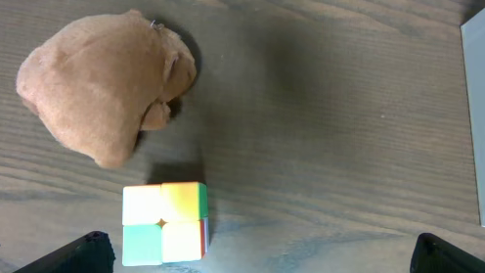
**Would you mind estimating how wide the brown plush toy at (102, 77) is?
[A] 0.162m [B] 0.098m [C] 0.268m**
B

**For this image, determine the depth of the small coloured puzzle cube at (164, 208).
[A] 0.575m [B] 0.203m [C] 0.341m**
B

